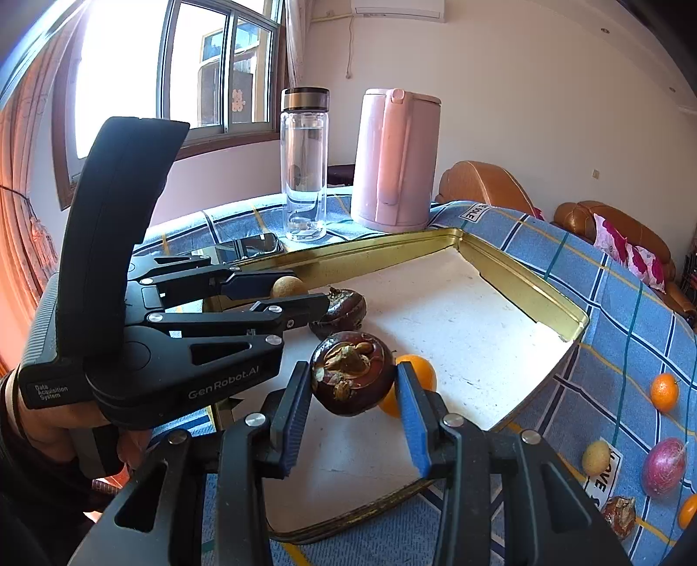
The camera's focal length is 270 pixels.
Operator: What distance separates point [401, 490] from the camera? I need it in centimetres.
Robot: About 8.0 cm from the camera.
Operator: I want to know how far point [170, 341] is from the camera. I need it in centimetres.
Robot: Roughly 8.7 cm from the viewpoint.
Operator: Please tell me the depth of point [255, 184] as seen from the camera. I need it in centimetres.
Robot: 162.3 cm.
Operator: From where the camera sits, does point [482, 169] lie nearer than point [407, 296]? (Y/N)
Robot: N.
